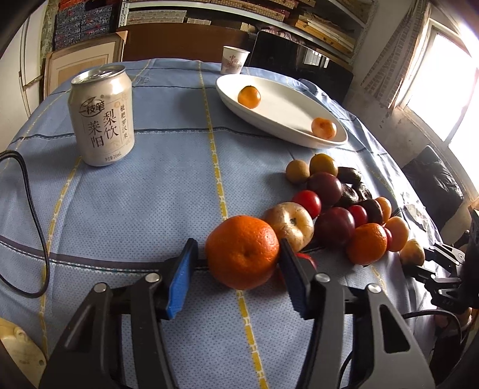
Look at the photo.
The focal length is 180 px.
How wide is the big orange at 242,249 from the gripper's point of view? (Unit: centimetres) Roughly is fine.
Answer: Approx. 4 centimetres.
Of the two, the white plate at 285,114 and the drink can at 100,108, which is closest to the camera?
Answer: The drink can.
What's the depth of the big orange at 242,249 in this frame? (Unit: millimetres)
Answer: Approx. 97 millimetres.
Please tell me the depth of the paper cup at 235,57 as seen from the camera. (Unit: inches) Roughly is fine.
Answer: Approx. 15 inches.
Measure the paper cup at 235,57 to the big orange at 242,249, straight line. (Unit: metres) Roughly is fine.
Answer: Approx. 0.47 metres.
